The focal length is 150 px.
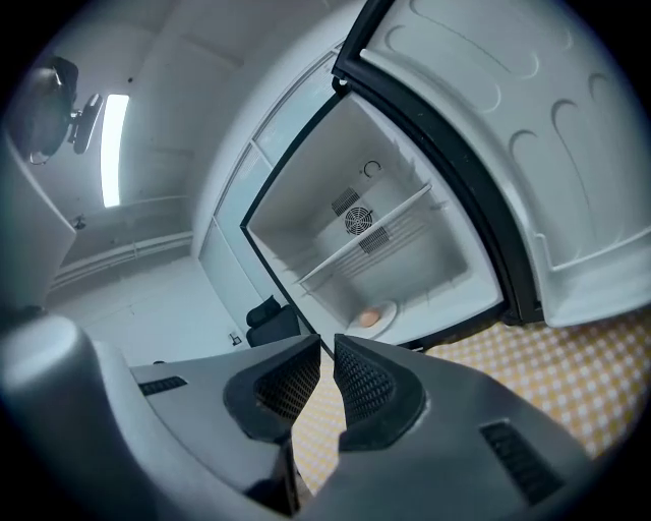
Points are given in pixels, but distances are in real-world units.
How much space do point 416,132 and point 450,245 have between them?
12.30 inches

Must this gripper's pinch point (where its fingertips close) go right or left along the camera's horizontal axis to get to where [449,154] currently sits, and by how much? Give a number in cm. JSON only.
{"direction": "right", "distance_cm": 13.6}

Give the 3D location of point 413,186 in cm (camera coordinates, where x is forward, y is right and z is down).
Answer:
(33.1, 21.6, -18.3)

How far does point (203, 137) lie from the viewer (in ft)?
4.826

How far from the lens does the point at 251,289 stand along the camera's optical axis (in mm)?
1727

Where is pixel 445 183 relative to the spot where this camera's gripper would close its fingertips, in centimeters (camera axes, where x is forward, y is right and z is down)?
(5.7, 16.6, -15.6)

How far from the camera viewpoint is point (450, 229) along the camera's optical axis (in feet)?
0.847

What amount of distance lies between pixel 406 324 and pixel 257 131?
178.4 cm

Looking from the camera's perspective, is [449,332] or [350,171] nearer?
[449,332]

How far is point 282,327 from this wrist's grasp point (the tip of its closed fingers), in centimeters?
113.8

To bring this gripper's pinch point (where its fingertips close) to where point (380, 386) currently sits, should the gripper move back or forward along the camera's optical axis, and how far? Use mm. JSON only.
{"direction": "back", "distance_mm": 53}

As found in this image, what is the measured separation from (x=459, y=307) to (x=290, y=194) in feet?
1.411

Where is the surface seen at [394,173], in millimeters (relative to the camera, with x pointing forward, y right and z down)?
(357, 179, -230)

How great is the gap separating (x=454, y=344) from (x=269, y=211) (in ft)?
1.612

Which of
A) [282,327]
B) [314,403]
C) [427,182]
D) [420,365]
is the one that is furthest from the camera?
[282,327]

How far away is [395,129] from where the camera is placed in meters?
0.170

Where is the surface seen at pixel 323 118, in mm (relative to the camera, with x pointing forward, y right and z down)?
(207, -4, -241)

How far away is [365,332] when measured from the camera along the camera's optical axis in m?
0.355

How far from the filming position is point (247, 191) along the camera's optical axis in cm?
136.8

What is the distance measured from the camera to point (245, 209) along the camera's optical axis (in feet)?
4.712

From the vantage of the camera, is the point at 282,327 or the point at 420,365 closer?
the point at 420,365

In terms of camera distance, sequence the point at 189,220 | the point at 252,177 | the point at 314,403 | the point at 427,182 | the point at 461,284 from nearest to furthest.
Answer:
the point at 427,182
the point at 461,284
the point at 314,403
the point at 252,177
the point at 189,220

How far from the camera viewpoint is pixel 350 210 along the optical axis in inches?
17.13

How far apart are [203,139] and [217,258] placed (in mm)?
1748

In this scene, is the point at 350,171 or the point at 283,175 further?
the point at 350,171

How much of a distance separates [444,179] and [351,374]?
0.788ft

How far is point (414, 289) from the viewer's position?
386 millimetres
